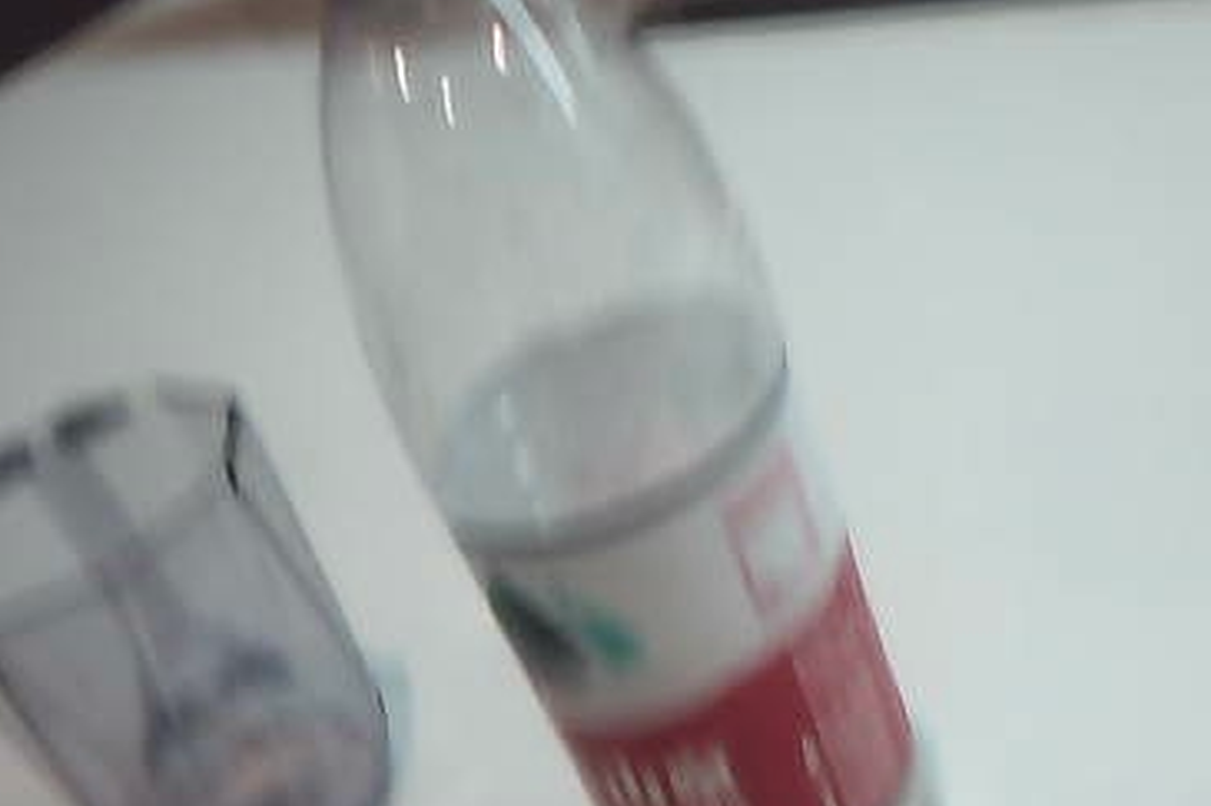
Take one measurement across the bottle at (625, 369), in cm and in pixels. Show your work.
Physical size ≈ 6.2 cm
Edges: (409, 454), (774, 312)
Size in pixels = sqrt((774 - 409)^2 + (454 - 312)^2) = 392 px
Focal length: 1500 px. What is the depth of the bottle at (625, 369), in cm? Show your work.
Depth = focal length * physical size / size in pixels = 1500 * 6.2 / 392 = 23.7 cm
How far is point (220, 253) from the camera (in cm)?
70.5
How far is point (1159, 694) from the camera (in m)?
0.336
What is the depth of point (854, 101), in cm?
63.6
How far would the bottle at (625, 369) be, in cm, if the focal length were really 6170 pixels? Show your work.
Depth = focal length * physical size / size in pixels = 6170 * 6.2 / 392 = 97.6 cm
